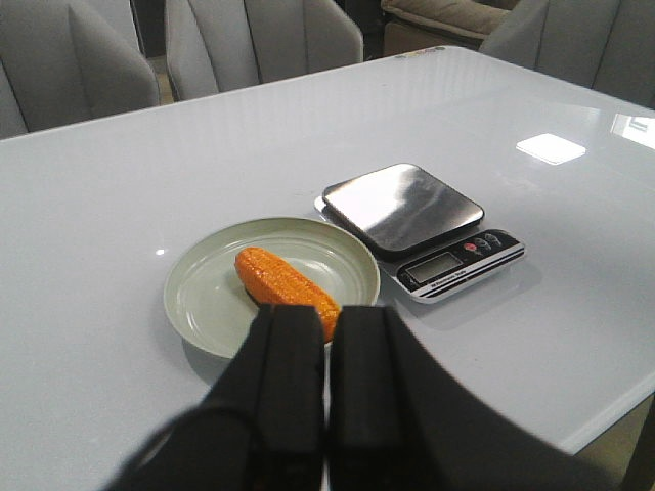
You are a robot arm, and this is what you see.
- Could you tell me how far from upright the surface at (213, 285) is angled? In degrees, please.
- Approximately 84 degrees
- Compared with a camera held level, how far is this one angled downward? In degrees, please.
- Approximately 38 degrees
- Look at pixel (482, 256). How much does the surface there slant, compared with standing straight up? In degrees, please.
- Approximately 88 degrees
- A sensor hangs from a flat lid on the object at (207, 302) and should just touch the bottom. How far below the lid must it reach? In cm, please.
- Approximately 2.2 centimeters
